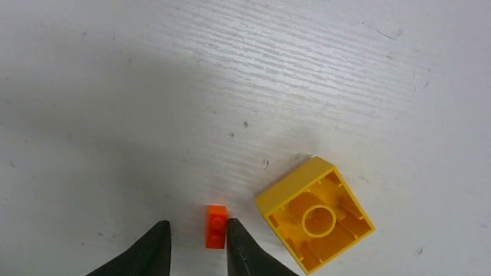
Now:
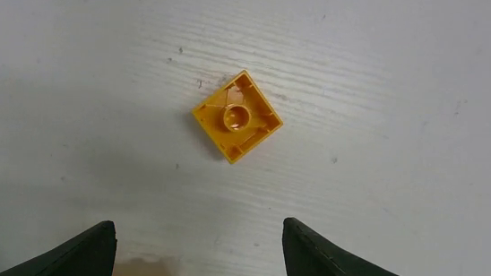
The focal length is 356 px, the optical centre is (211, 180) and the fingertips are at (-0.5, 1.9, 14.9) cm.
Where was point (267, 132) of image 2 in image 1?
[354, 237]
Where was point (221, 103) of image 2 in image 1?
[298, 200]
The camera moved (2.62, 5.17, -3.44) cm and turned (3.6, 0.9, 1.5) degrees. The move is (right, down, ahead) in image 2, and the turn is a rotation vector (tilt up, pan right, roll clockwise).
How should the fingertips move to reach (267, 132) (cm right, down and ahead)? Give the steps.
Match in image 1: (354, 237)
Lens distortion: small
With the camera's turn undone = (354, 237) rotated by (-3.6, -0.9, -1.5) degrees = (351, 256)
Disparity in y = 256 - 132 = 124 px
Pixels from centre = 256 - 180 = 76 px
Depth = (focal length × move down - pixels from centre × move ahead) / disparity = (356 × 5.17 - 76 × (-3.44)) / 124 = (1840.52 - (-261.44)) / 124 = 2101.96 / 124 = 17.0 cm
Right of the camera = (x - centre x) × depth / focal length = (267 - 211) × 17.0 / 356 = 2.7 cm
Down from the camera = (y - centre y) × depth / focal length = (132 - 180) × 17.0 / 356 = -2.3 cm
From the fingertips = (right, down, depth) - fingertips = (2.7, -2.3, 17.0) - (-0.5, 1.9, 14.9) = (3.2, -4.2, 2.1) cm
Between the fingers? no
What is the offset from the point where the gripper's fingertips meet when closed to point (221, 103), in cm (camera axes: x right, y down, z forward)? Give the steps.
Match in image 1: (298, 200)
Lens distortion: small
With the camera's turn undone = (298, 200) rotated by (-3.6, -0.9, -1.5) degrees = (293, 220)
Disparity in y = 220 - 103 = 117 px
Pixels from centre = 220 - 180 = 40 px
Depth = (focal length × move down - pixels from centre × move ahead) / disparity = (356 × 5.17 - 40 × (-3.44)) / 117 = (1840.52 - (-137.6)) / 117 = 1978.12 / 117 = 16.9 cm
Right of the camera = (x - centre x) × depth / focal length = (221 - 211) × 16.9 / 356 = 0.5 cm
Down from the camera = (y - centre y) × depth / focal length = (103 - 180) × 16.9 / 356 = -3.7 cm
From the fingertips = (right, down, depth) - fingertips = (0.5, -3.7, 16.9) - (-0.5, 1.9, 14.9) = (1.0, -5.6, 2.0) cm
Between the fingers? no
